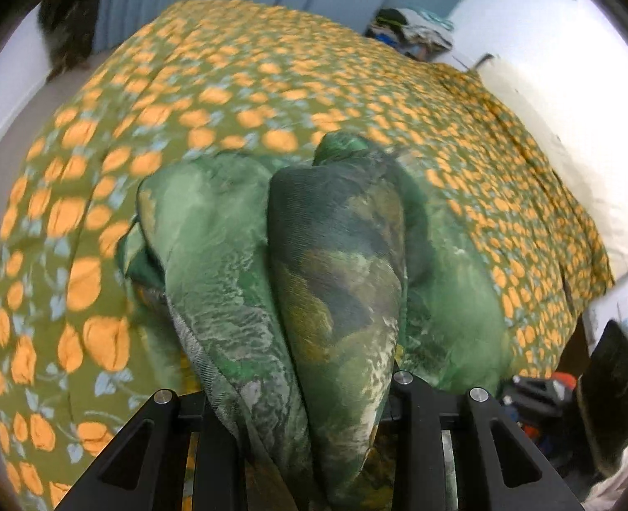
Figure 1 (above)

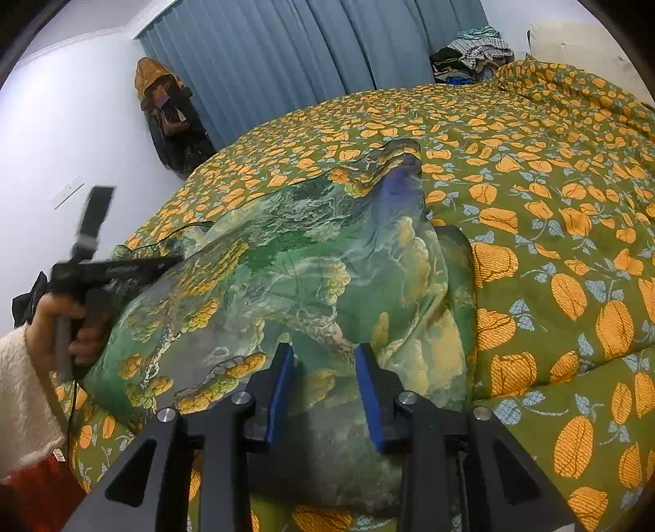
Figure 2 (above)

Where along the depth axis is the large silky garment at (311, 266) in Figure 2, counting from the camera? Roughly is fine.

Roughly 16 centimeters.

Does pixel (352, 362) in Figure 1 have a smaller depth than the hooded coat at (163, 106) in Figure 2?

Yes.

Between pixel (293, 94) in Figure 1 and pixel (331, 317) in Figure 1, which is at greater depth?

Pixel (293, 94) in Figure 1.

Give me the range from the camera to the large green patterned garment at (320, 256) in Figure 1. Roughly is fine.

Roughly 8 centimeters.

